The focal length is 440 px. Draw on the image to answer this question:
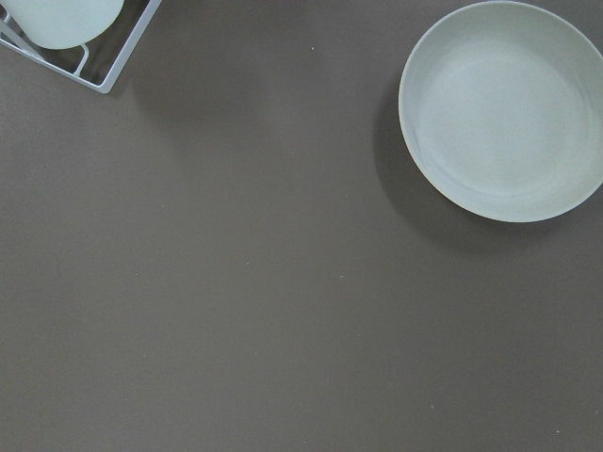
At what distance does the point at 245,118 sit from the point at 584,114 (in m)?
0.304

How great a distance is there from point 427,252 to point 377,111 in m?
0.133

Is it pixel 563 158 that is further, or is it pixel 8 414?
pixel 563 158

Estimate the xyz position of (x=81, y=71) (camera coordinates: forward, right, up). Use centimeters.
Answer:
(38.2, -19.3, 13.8)

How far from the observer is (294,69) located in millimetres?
394

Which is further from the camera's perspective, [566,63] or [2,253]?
[566,63]

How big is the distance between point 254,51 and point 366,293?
0.236 metres

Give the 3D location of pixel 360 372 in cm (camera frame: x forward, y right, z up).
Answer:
(36.6, 4.9, -12.0)

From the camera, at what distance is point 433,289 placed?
37.7 centimetres

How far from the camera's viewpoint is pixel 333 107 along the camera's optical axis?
0.392m

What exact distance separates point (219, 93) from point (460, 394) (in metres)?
0.331

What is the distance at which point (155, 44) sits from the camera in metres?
0.389

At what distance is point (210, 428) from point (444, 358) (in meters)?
0.202

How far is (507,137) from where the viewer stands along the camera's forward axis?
0.393m

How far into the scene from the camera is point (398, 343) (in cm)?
37.1

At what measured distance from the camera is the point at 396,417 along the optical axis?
0.364 metres

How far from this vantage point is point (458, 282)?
1.244ft

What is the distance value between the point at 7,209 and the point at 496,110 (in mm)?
434

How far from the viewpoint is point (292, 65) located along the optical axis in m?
0.394

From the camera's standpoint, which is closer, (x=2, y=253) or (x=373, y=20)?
(x=2, y=253)

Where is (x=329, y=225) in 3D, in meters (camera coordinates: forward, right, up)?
(0.379, 0.024, 0.003)
